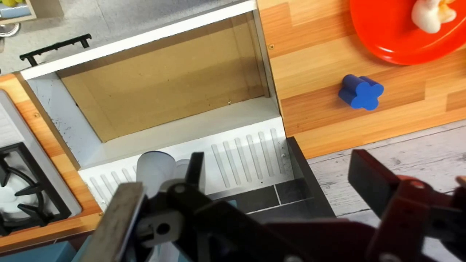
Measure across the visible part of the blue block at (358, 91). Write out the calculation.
Real size ≈ 4.8 cm
Edge pixels: (342, 85), (378, 100)
Apparent size = sqrt((378 - 342)^2 + (100 - 85)^2) = 39 px
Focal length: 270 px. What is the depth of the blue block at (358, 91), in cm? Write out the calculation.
Depth = focal length * real size / apparent size = 270 * 4.8 / 39 = 33.2 cm
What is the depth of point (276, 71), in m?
0.356
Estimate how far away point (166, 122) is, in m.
0.484
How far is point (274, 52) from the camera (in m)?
0.346
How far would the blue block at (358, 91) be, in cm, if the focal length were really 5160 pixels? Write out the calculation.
Depth = focal length * real size / apparent size = 5160 * 4.8 / 39 = 635.1 cm
